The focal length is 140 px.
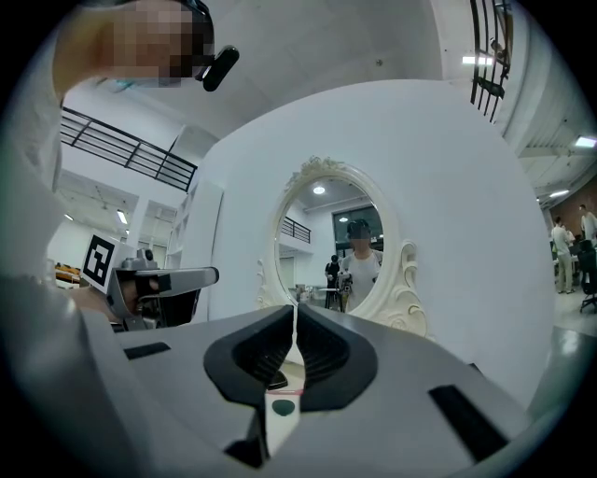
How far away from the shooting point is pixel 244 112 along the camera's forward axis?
9.971 ft

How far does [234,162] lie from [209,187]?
37.0cm

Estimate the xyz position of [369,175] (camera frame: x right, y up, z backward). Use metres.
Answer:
(0.259, 0.223, -0.465)

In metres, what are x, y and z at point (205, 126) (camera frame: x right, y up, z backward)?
(-2.493, 2.908, -2.780)

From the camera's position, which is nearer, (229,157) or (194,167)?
(229,157)

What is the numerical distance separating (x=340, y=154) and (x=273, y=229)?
0.457 metres

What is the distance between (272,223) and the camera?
25.91 inches

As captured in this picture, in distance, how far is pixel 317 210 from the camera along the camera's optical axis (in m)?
0.613

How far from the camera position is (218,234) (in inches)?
40.97

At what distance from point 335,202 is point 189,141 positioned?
453.3 centimetres

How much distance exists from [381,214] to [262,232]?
0.556m

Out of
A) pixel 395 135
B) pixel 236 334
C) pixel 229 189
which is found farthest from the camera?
pixel 229 189

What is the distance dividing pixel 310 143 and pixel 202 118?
4112mm

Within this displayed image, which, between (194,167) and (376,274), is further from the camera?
(194,167)

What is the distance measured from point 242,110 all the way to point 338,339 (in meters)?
4.812

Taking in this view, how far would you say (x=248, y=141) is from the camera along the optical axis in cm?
122.5

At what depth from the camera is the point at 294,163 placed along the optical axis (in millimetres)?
718

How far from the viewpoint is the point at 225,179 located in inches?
49.97

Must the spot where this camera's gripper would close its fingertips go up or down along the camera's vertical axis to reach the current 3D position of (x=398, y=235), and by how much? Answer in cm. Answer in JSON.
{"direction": "up", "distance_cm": 5.3}

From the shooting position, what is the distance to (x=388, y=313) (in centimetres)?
32.9

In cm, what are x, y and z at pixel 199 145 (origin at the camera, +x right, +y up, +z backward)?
(-279.1, 252.3, -304.0)

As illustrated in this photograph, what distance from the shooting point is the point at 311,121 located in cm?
74.8

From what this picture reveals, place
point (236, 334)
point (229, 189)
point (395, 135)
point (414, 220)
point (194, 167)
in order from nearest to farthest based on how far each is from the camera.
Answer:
1. point (236, 334)
2. point (414, 220)
3. point (395, 135)
4. point (229, 189)
5. point (194, 167)

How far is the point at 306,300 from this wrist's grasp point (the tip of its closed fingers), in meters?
0.469

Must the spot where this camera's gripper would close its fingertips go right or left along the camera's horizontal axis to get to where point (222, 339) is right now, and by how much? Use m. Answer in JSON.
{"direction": "left", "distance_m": 0.030}

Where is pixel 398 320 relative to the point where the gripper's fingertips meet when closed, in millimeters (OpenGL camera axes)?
(274, -176, -193)

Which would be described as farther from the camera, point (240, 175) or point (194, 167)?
point (194, 167)
